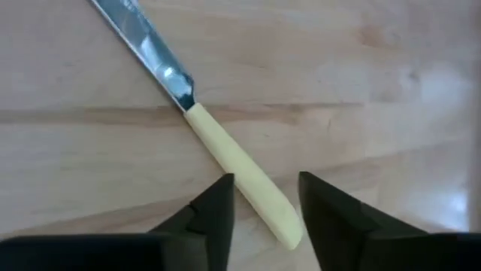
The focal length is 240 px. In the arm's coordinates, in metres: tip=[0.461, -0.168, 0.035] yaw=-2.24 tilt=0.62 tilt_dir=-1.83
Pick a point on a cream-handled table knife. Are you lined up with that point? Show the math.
Cream-handled table knife: at (226, 147)
Where the gripper would land if it went straight down: (234, 168)
Gap right in the image ≈ -0.004 m
Gap up in the image ≈ 0.011 m
Image right, in the arm's axes = (cos(yaw), sin(yaw)) = (cos(-2.24), sin(-2.24)) = (-0.620, -0.784)
Image up, in the arm's axes = (-sin(yaw), cos(yaw)) = (0.784, -0.620)
Move = gap right × image right + gap up × image up = -0.004 × (-0.620, -0.784) + 0.011 × (0.784, -0.620) = (0.011, -0.004) m
Target = tip + move = (0.461, -0.168) + (0.011, -0.004) = (0.472, -0.172) m
Distance to move = √(0.011² + (-0.004)²) = 0.012 m
Lined up (within 0.02 m)? 0.012 < 0.02, so yes
